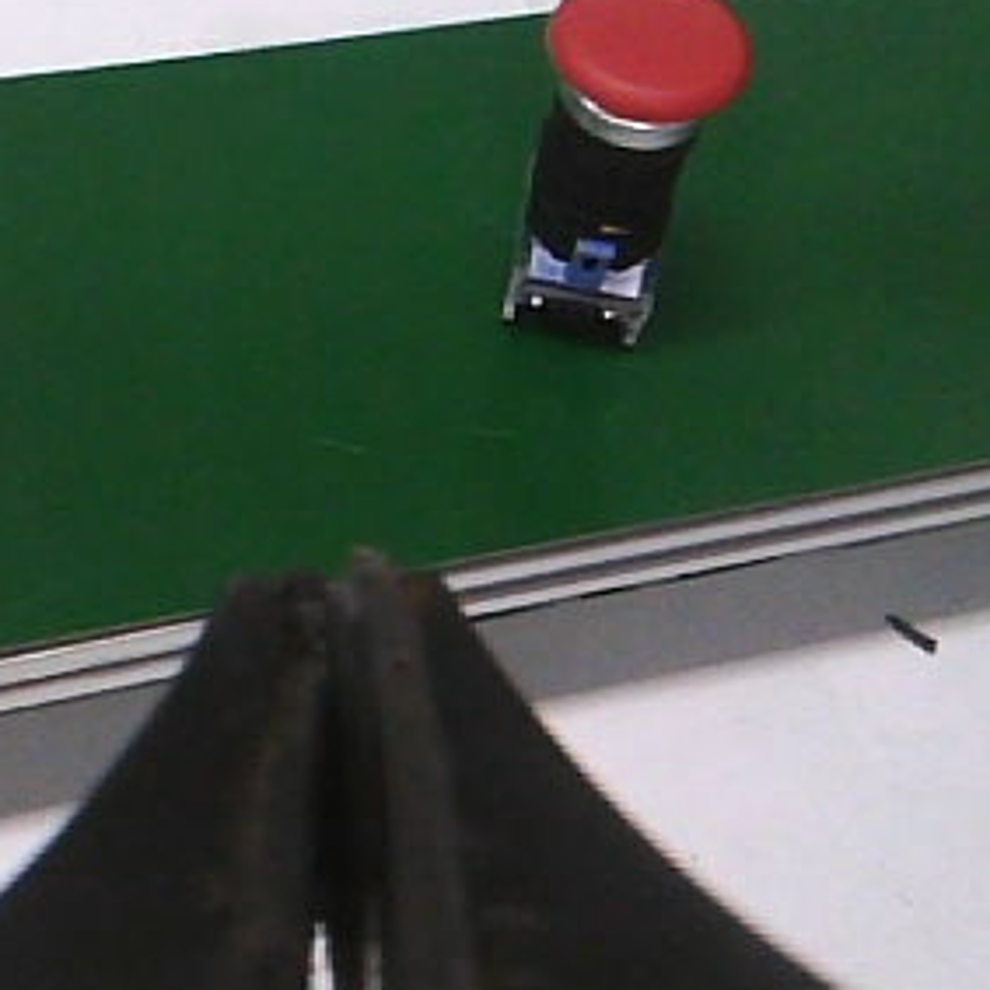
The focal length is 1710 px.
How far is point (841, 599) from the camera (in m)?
0.42
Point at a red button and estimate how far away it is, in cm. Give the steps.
Position in the image: (648, 47)
Edges: (550, 50), (750, 50)
Size in pixels = 750 − 550 = 200 px
Real size ≈ 3.6 cm
Depth = focal length × real size ÷ size in pixels = 1710 × 3.6 ÷ 200 = 30.8 cm
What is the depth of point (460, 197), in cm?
39.4
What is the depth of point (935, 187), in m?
0.41
